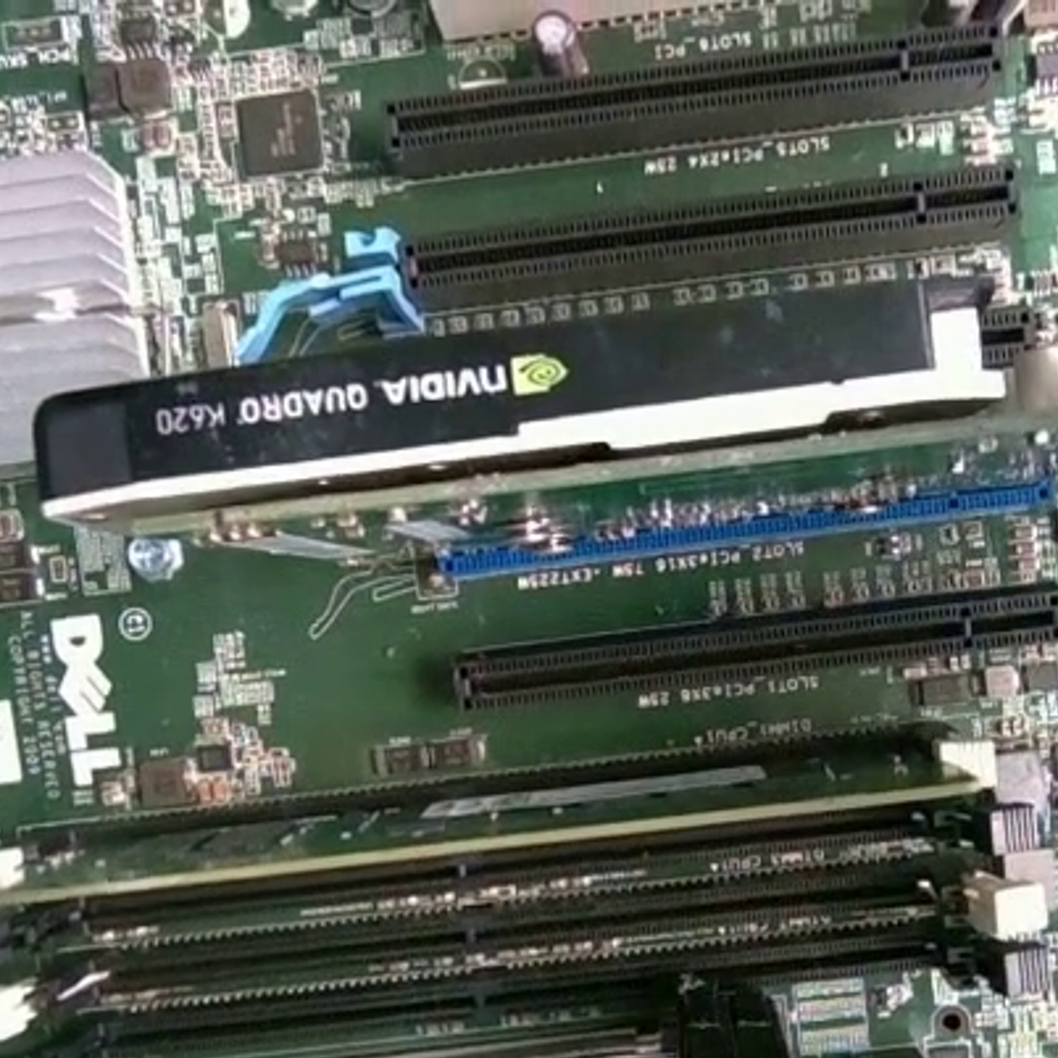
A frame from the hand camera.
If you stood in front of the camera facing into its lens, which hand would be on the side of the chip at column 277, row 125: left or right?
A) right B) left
A

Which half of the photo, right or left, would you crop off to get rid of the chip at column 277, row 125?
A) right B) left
B

